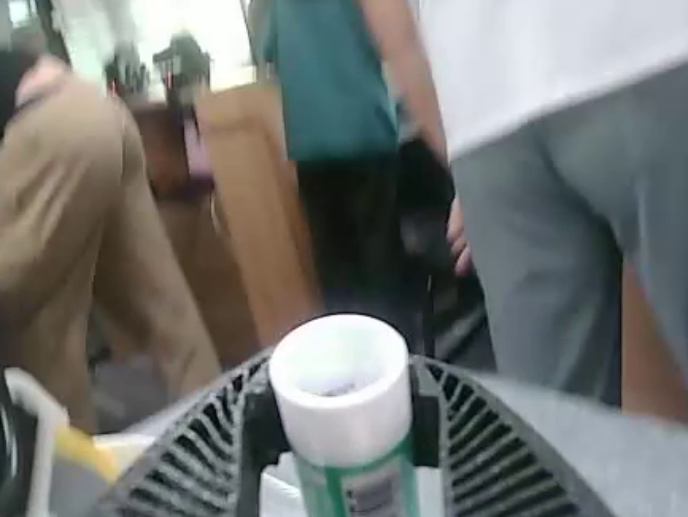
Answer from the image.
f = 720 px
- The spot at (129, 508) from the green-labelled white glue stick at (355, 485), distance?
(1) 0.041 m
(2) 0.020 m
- (1) 0.041 m
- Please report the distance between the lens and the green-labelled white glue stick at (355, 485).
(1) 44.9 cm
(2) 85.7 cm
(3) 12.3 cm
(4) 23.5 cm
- (3) 12.3 cm
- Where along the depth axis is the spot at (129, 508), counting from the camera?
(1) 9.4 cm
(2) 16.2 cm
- (1) 9.4 cm
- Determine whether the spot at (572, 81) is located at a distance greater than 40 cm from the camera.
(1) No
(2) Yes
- (2) Yes
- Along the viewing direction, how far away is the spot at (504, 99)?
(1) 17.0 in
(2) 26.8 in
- (2) 26.8 in
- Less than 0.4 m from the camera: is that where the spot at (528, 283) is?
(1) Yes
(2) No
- (2) No
